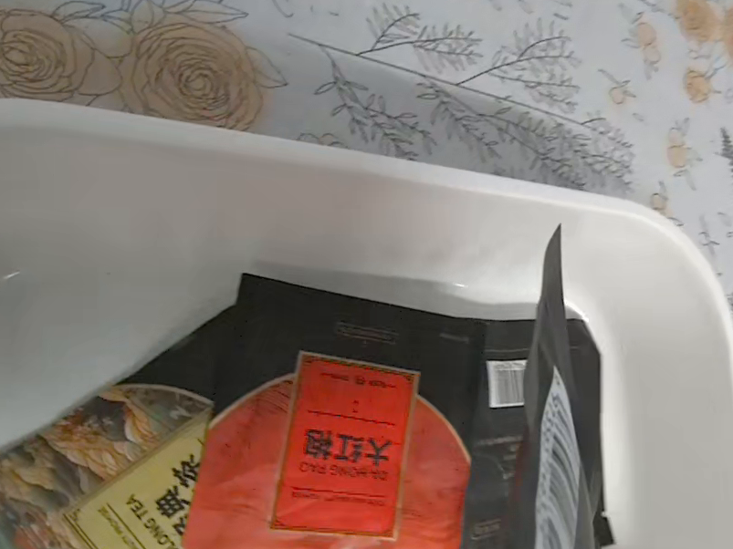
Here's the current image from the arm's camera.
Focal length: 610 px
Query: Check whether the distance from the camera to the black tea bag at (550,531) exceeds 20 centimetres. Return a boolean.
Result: false
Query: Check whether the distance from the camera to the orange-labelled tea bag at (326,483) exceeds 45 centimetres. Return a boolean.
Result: false
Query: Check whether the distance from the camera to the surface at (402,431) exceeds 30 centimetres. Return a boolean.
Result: false
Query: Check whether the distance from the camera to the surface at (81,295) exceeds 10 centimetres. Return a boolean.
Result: true
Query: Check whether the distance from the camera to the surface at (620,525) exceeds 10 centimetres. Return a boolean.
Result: true
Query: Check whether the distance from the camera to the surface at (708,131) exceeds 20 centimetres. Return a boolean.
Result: true
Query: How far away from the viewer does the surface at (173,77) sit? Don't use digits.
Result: twenty-three centimetres
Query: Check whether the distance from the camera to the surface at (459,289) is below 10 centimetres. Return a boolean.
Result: false
